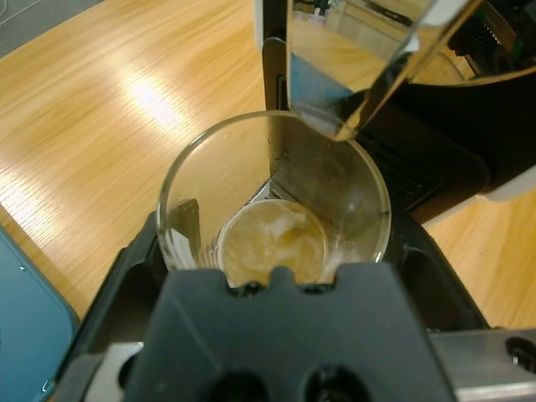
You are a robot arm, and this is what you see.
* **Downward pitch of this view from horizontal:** 64°
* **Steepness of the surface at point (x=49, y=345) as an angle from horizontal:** 1°
